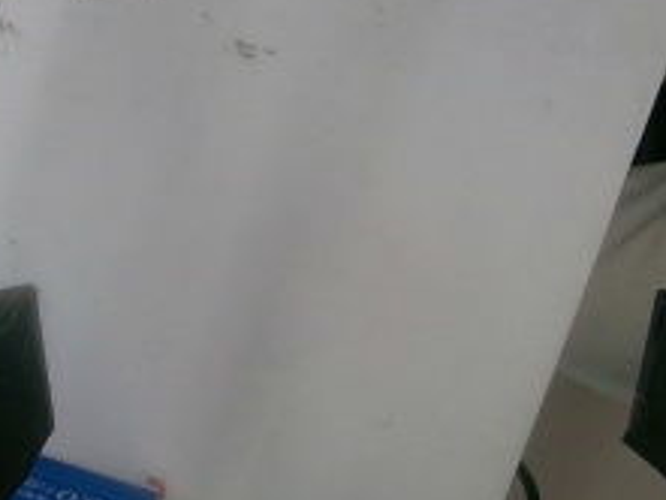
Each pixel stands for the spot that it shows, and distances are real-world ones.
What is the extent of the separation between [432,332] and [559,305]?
5.3 cm

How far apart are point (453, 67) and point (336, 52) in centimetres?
4.7

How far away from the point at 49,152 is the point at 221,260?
83 mm

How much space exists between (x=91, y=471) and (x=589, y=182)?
24.1 cm

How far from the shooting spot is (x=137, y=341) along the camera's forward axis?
0.882ft

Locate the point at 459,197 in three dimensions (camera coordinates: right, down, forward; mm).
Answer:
(51, -21, 274)

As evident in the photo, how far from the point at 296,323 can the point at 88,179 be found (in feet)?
0.343

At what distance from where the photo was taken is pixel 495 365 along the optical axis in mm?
279

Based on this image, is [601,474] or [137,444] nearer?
[137,444]

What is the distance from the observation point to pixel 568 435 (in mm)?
975

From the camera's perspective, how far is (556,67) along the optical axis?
273 mm

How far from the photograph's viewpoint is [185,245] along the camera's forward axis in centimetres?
26.8

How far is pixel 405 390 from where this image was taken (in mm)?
277

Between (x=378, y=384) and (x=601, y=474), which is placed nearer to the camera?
(x=378, y=384)

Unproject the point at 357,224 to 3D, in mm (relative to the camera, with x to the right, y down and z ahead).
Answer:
(9, -10, 272)

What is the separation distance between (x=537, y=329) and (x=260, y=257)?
0.119 m

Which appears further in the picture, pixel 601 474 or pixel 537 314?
pixel 601 474

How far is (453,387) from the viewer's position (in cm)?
27.8

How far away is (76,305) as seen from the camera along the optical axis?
266 millimetres

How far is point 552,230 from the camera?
0.277m

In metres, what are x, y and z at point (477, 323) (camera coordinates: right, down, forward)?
(0.059, 0.031, 0.277)
